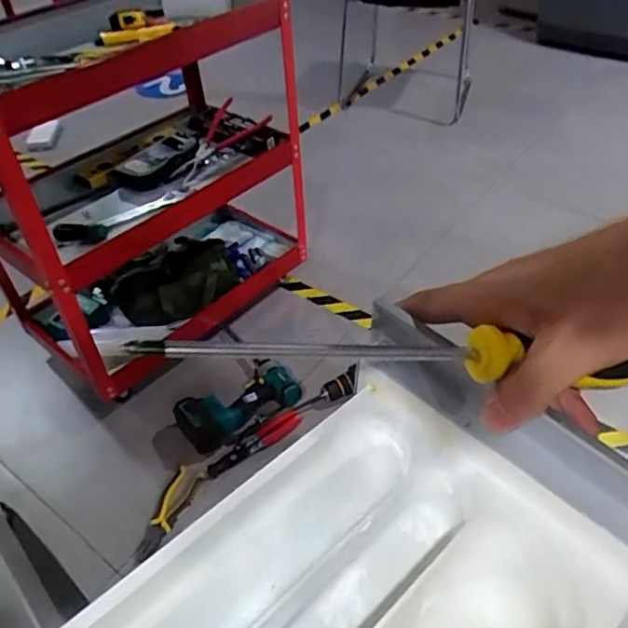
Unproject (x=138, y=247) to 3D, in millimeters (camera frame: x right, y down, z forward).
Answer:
(-342, -130, 1101)

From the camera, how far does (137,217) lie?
117.5 centimetres

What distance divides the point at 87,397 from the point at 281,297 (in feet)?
2.002

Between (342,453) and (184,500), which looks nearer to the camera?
(342,453)

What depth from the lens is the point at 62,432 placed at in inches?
47.81

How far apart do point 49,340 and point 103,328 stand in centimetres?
11.7

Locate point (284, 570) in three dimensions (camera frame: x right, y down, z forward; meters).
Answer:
(-0.014, 0.124, 0.274)

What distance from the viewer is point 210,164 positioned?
133.7 centimetres

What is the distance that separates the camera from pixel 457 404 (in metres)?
0.287

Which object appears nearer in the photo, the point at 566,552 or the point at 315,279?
the point at 566,552

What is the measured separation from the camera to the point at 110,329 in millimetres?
1310

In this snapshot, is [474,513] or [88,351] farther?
[88,351]

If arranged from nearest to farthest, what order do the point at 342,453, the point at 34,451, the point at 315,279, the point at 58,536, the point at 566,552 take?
the point at 566,552 → the point at 342,453 → the point at 58,536 → the point at 34,451 → the point at 315,279

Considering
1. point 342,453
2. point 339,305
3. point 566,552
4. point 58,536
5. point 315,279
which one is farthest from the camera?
point 315,279

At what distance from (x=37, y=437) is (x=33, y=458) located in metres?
0.051

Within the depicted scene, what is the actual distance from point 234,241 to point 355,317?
16.13 inches

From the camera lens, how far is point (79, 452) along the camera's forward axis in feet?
3.939

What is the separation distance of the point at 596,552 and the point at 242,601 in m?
0.160

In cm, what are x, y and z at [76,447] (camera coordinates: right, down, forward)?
(-50.5, 28.5, 120.6)

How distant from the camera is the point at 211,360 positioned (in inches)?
55.39

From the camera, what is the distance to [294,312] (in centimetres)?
157.8

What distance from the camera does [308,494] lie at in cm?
29.2

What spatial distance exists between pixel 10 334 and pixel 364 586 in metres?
1.368
